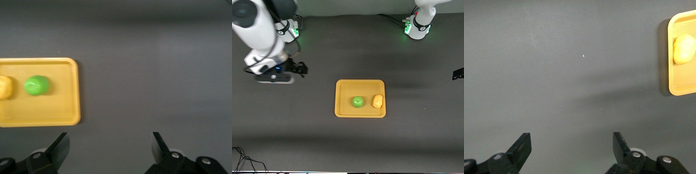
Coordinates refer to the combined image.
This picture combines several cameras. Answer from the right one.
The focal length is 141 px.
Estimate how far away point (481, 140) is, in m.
0.540
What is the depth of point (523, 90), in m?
0.491
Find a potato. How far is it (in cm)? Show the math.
Position in the image: (684, 49)
Edges: (684, 34), (684, 63)
Size in pixels = 63 - 34 = 29 px
Actual size: about 8.9 cm
Depth = focal length * actual size / size in pixels = 141 * 8.9 / 29 = 43.3 cm
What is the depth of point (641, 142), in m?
0.569
